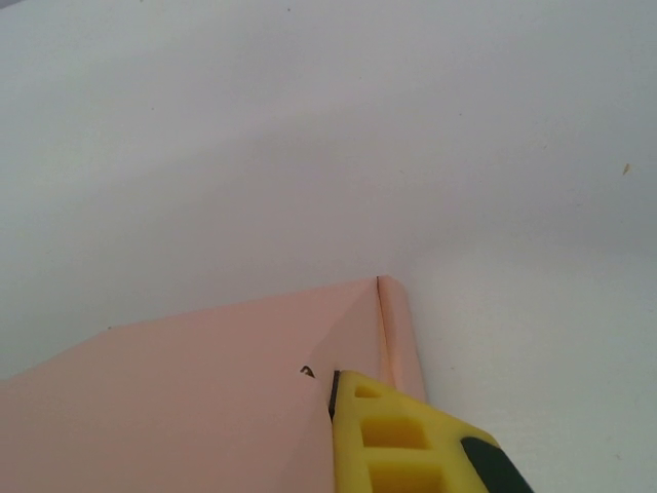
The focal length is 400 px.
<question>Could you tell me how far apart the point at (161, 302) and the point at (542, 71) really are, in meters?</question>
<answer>0.256 m</answer>
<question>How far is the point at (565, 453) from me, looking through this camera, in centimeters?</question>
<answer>17.3 cm</answer>
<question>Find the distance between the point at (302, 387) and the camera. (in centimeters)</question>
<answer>8.2 cm</answer>
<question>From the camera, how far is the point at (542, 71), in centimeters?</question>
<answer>21.5 cm</answer>
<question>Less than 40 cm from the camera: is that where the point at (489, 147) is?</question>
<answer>yes</answer>
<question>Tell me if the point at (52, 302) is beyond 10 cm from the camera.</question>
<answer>yes</answer>
